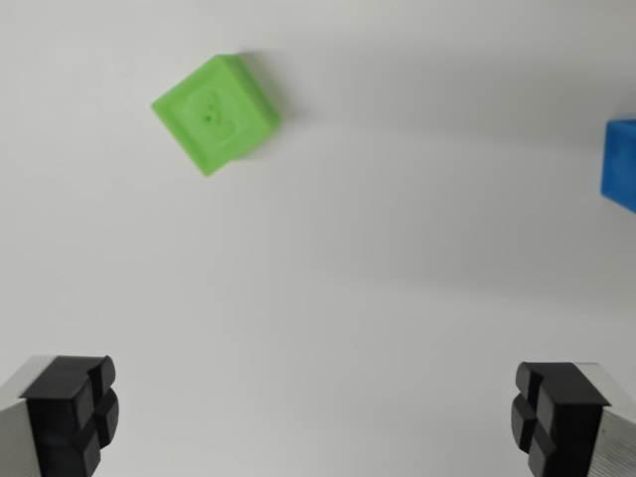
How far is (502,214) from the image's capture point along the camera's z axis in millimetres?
382

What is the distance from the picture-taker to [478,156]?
0.368m

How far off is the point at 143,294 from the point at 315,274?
0.144 m

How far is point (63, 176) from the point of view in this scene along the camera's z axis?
0.387m

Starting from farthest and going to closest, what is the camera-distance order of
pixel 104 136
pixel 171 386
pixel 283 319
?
pixel 171 386, pixel 283 319, pixel 104 136

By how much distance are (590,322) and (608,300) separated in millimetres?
22

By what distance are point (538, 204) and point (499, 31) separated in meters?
0.127

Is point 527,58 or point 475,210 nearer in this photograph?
point 527,58

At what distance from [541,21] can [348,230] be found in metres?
0.194

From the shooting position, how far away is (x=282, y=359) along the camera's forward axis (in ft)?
1.421

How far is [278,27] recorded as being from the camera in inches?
13.61

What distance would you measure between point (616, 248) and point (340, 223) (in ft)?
0.693

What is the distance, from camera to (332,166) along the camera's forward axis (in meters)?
0.376

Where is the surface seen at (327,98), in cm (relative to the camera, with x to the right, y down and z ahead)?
(0.1, -10.1, 36.0)

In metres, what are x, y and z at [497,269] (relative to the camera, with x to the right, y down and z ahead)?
(0.135, 0.023, 0.396)

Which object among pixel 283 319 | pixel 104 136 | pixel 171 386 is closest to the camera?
pixel 104 136

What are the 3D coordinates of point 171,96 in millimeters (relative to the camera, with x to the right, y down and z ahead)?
(-96, -89, 314)

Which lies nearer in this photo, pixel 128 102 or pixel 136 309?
pixel 128 102

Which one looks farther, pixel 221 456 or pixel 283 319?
pixel 221 456

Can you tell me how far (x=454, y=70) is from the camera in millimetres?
350

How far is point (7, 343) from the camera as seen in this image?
439 millimetres

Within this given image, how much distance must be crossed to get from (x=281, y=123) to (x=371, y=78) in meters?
0.071

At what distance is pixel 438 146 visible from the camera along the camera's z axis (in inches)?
14.46
